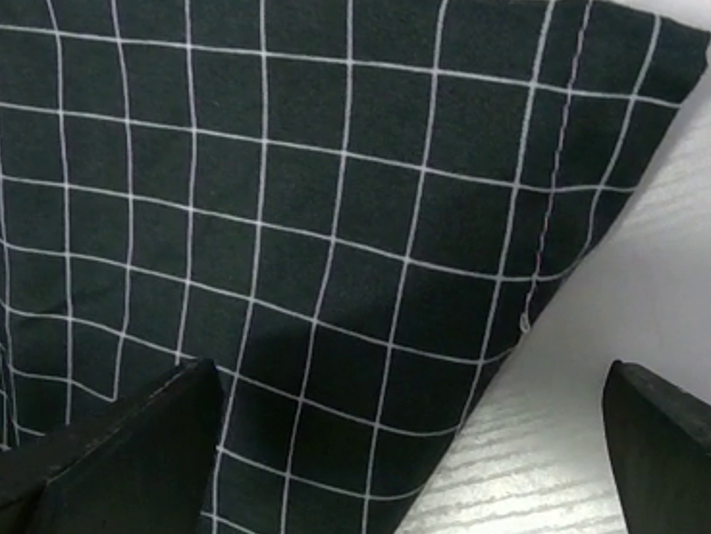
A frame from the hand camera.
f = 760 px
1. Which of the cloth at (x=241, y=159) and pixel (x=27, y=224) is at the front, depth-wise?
Closer: the cloth at (x=241, y=159)
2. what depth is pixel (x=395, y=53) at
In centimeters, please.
13.7 centimeters or so.
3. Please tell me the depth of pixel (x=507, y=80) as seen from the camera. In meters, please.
About 0.128 meters.
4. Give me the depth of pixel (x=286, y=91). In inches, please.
Estimated at 5.8 inches.
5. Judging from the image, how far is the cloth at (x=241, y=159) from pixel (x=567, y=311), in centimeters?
I get 7.1 centimeters.
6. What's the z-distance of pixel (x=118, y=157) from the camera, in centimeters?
Roughly 16.8 centimeters from the viewpoint.
